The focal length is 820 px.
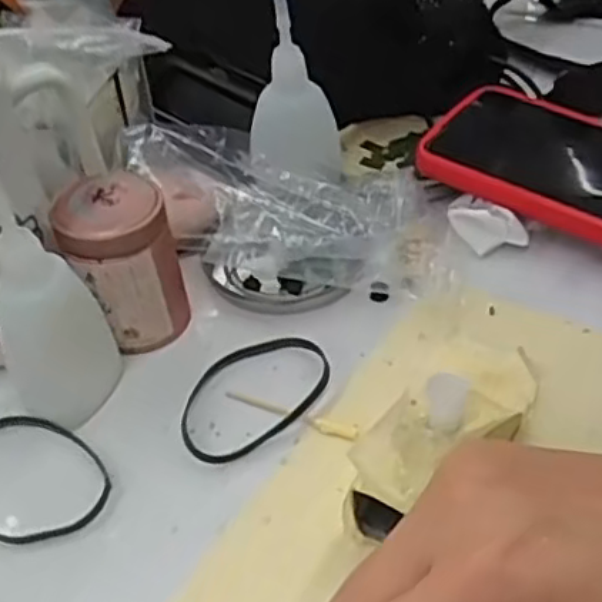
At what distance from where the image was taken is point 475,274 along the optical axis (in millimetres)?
378

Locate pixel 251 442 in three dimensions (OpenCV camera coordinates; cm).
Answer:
(-1.9, 5.5, 31.7)

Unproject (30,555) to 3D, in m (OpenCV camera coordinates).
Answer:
(-0.096, 0.090, 0.291)

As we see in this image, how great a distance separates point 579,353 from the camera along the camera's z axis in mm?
343

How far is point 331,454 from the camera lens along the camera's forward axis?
312 mm

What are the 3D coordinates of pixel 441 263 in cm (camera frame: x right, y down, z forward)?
(6.5, -1.7, 37.7)

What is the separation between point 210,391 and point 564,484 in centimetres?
18.4

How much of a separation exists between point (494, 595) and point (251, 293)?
0.800ft

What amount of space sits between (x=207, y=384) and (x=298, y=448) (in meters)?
0.053

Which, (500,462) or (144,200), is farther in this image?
(144,200)

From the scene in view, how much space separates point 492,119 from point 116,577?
450 millimetres

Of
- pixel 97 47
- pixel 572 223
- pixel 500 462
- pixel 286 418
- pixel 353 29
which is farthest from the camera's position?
pixel 353 29

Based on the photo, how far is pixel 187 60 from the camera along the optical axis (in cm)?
47.8

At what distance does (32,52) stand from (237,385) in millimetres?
209

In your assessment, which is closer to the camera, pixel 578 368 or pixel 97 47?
pixel 578 368

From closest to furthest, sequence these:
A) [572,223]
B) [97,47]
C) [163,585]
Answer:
[163,585] → [572,223] → [97,47]

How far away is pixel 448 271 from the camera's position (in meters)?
0.368

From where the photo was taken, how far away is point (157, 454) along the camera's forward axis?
0.322m

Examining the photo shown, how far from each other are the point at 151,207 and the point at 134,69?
12.5 centimetres

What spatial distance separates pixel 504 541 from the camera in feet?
0.538

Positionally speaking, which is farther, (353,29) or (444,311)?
(353,29)

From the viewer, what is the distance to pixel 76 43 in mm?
410

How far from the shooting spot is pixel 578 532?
168 millimetres
